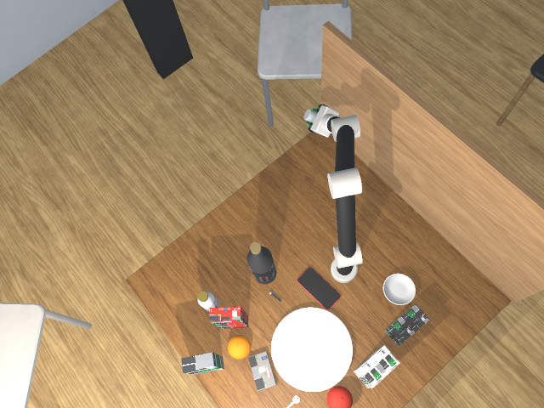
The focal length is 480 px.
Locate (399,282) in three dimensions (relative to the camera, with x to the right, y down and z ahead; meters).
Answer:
(0.410, 0.253, 1.542)

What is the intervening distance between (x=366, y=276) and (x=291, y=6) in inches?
57.04

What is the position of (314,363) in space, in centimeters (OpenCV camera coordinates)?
(12.9, 49.0, 147.1)

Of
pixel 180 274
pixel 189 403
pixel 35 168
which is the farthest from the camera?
pixel 35 168

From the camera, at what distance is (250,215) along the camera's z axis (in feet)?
5.480

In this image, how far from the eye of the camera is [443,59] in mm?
2705

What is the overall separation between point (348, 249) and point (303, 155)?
510mm

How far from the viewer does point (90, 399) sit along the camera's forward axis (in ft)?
7.139

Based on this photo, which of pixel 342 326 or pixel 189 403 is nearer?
pixel 342 326

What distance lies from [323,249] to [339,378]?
41.0 centimetres

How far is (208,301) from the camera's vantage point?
57.29 inches

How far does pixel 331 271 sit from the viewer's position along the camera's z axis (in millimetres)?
1558

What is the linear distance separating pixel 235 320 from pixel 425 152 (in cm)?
71.2

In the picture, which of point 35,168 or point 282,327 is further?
point 35,168

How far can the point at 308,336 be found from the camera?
1502 mm

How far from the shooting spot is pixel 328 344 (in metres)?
1.488

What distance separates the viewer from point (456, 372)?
82.73 inches
